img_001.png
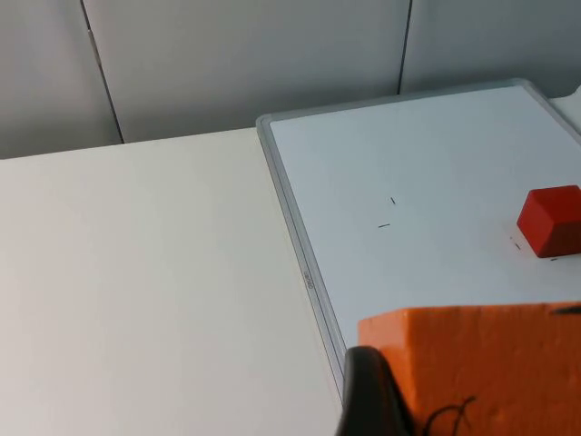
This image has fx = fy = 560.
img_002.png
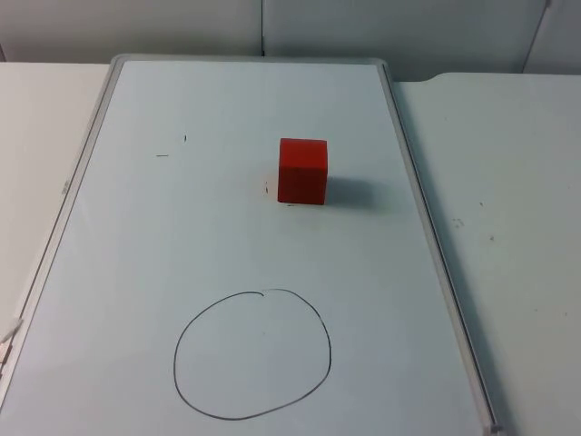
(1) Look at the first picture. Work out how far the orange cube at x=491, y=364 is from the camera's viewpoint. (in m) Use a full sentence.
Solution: Relative to the camera, the orange cube at x=491, y=364 sits at a depth of 0.10m.
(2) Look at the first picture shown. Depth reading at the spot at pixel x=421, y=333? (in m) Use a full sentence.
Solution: Seen from the camera, the spot at pixel x=421, y=333 lies at a depth of 0.11m.
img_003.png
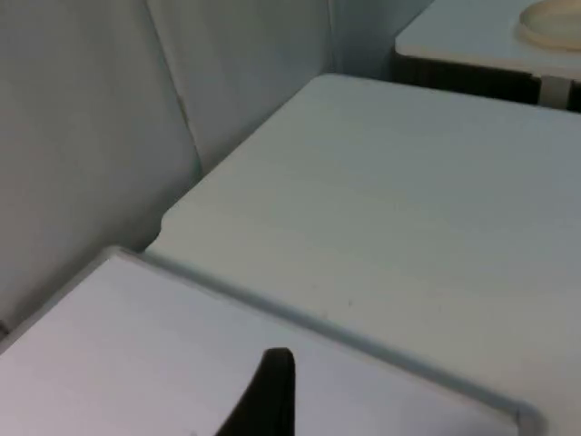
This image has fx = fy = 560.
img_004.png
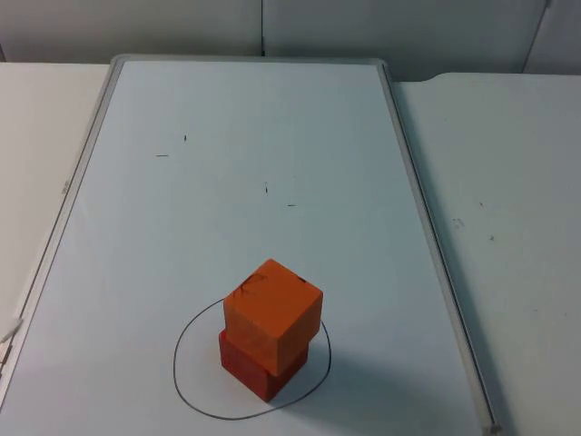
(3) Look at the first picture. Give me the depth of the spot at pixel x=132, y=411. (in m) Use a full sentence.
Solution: The z-distance from the camera to the spot at pixel x=132, y=411 is 0.46m.
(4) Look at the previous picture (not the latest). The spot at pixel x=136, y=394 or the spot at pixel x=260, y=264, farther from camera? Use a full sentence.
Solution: Of the spot at pixel x=136, y=394 and the spot at pixel x=260, y=264, the one farther from the camera is the spot at pixel x=260, y=264.
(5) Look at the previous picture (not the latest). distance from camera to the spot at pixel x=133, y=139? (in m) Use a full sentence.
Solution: The distance from the camera to the spot at pixel x=133, y=139 is 0.80m.
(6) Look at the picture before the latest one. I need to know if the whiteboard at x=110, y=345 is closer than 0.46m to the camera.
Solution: No
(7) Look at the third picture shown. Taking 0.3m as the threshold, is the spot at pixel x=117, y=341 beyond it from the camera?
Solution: Yes
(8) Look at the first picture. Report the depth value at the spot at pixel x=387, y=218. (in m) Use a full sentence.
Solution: The camera depth at the spot at pixel x=387, y=218 is 0.61m.
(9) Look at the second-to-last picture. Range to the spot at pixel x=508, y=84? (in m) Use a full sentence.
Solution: The spot at pixel x=508, y=84 is at a depth of 1.06m.
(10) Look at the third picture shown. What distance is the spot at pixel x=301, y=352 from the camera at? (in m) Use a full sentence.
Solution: Looking through the camera, the spot at pixel x=301, y=352 is about 0.63m away.
